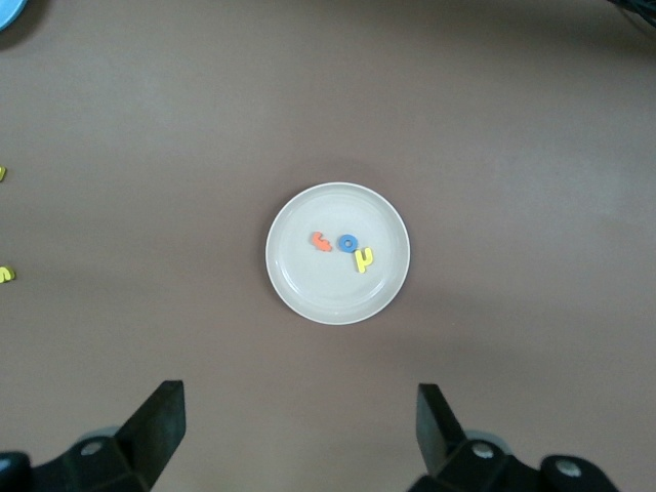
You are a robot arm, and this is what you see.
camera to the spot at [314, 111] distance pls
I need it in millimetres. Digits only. 537
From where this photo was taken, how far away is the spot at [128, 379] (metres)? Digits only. 0.582
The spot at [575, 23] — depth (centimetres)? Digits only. 53.7
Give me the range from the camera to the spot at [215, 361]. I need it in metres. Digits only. 0.585
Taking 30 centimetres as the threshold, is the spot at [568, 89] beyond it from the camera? yes
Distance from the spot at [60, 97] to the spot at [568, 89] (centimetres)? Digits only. 68.9
